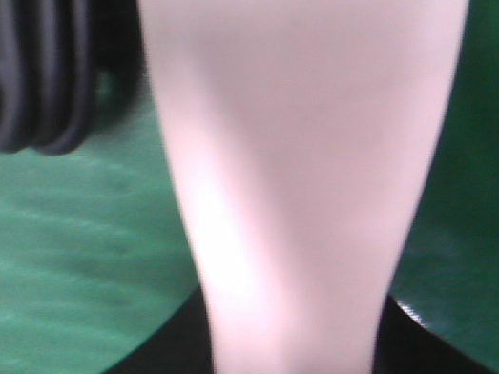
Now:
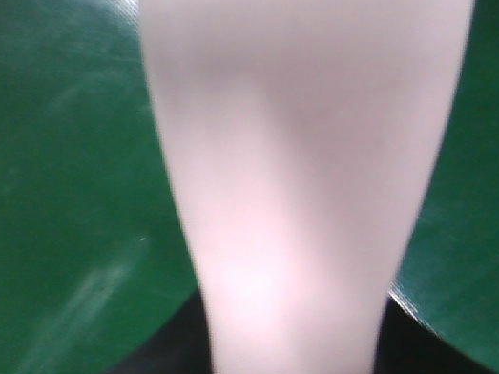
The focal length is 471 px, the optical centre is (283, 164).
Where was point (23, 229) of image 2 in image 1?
[489, 281]
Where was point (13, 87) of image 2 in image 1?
out of view
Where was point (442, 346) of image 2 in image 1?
on the gripper
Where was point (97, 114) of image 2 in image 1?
out of view
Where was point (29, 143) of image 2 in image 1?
out of view
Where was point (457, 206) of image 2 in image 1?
out of view
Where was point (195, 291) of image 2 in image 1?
on the gripper
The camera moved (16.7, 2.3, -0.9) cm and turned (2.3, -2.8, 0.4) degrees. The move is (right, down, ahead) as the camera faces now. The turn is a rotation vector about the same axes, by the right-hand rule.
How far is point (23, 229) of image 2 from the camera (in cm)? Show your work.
Match in image 1: (489, 281)
Lens distortion: small
Corrected for the turn = (489, 281) rotated by (-2.3, 2.8, -0.4) degrees = (520, 303)
Parallax in x = 520 - 23 = 497 px
Pixels from centre = 520 - 283 = 237 px
Depth = (focal length * move right - pixels from centre * move ahead) / parallax = (471 * 16.7 - 237 * (-0.9)) / 497 = (7865.7 - (-213.3)) / 497 = 8079 / 497 = 16.3 cm
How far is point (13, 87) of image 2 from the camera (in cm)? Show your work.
Match in image 1: out of view, so can't triangulate
Depth by eye ~ 14.5 cm
